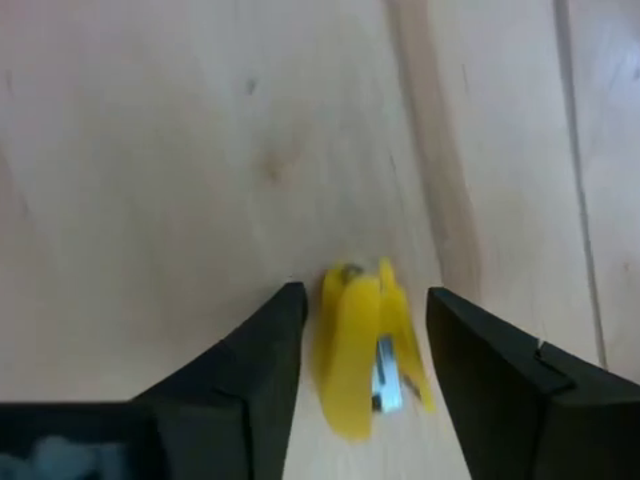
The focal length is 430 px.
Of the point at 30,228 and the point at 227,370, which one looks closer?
the point at 227,370

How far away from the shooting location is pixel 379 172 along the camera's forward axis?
0.10 meters

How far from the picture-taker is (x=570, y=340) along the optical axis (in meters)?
0.12

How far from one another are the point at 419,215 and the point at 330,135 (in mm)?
29

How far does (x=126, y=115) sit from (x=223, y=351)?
0.05m

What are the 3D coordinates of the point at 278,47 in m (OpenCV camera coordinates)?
(-0.009, -0.041, 0.091)

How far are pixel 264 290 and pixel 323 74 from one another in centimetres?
5.0

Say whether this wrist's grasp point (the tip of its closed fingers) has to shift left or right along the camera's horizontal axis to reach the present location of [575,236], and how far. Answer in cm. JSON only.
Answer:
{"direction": "right", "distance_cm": 5.3}

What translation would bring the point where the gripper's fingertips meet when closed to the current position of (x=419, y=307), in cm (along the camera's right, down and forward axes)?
(1.1, -0.2, -0.2)

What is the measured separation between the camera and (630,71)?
0.343ft

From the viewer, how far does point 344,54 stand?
94 mm

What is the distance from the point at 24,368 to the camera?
0.323ft

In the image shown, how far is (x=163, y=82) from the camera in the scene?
0.09 m

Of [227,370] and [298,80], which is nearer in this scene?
[227,370]

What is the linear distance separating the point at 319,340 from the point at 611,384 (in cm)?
5.8

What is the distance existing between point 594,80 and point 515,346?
72 mm

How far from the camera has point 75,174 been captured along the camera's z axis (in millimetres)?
91

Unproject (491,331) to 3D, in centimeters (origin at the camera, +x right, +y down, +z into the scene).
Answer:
(3.3, 1.8, 8.3)

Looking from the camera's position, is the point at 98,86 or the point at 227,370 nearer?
the point at 227,370

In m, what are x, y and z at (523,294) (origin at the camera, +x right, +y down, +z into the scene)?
(0.052, 0.014, 0.110)

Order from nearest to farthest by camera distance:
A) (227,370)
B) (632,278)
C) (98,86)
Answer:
1. (227,370)
2. (98,86)
3. (632,278)

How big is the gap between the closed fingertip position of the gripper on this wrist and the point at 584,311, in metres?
0.06

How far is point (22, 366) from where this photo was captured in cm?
9.8

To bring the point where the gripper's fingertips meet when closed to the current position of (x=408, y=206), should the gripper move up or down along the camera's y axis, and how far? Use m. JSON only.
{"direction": "up", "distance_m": 0.026}

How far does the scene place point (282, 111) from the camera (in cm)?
9.4

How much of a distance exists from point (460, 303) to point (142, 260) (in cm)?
7.2

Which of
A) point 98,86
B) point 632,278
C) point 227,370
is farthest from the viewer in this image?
point 632,278
